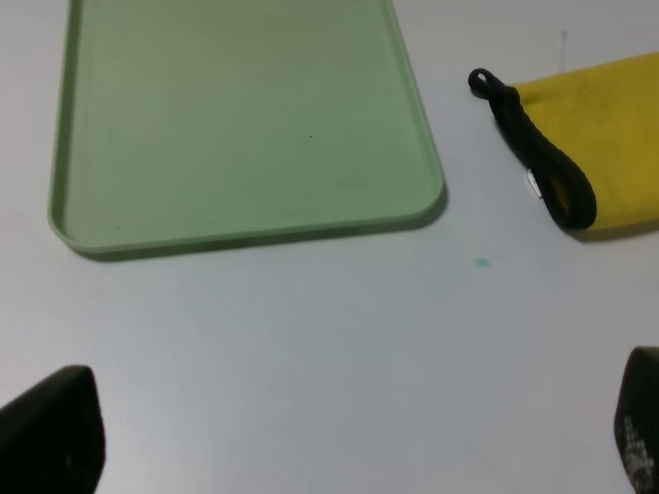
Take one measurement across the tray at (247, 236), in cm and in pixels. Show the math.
Real size ~ 26.9 cm
Opposite edges: (58, 130), (429, 130)
Apparent size = 429 - 58 = 371 px
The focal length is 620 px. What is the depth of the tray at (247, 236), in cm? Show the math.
Distance from the camera = focal length * real size / apparent size = 620 * 26.9 / 371 = 45.0 cm
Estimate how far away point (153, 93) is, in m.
0.478
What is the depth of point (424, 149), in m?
0.464
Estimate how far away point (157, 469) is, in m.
0.341
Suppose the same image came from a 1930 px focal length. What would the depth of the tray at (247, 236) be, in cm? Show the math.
Distance from the camera = focal length * real size / apparent size = 1930 * 26.9 / 371 = 139.9 cm
